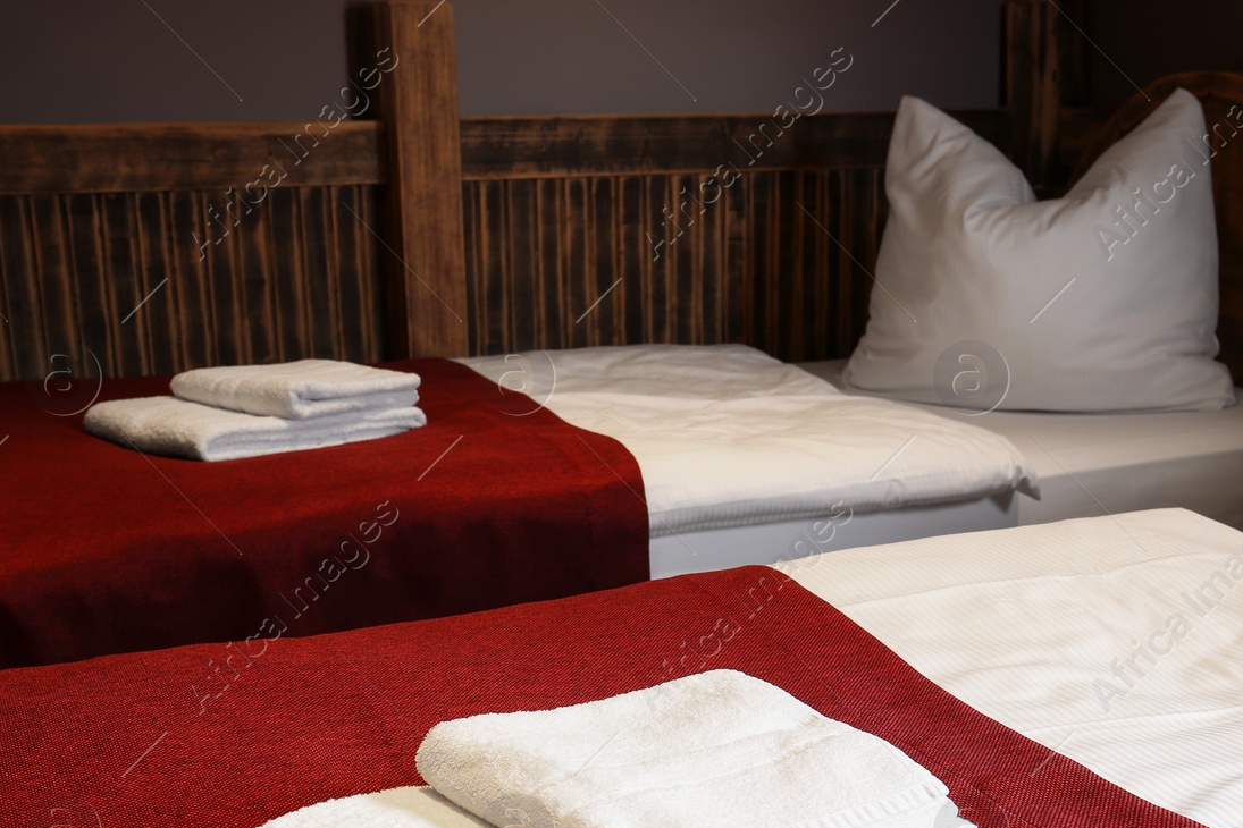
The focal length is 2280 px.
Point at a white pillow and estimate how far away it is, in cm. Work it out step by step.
Location: (1049, 275)
Opposite edges: (878, 281), (1216, 271)
Size in the image = sqrt((1216 - 878)^2 + (281 - 271)^2) = 338 px
Physical size ≈ 41.8 cm
Depth = focal length * physical size / size in the image = 2280 * 41.8 / 338 = 282.0 cm
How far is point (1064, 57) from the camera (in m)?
3.326
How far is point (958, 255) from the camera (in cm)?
283.5
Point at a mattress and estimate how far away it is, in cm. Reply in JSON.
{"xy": [1198, 465], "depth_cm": 264.2}
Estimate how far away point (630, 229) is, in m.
3.207
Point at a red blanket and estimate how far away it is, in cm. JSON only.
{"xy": [236, 525], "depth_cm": 221.7}
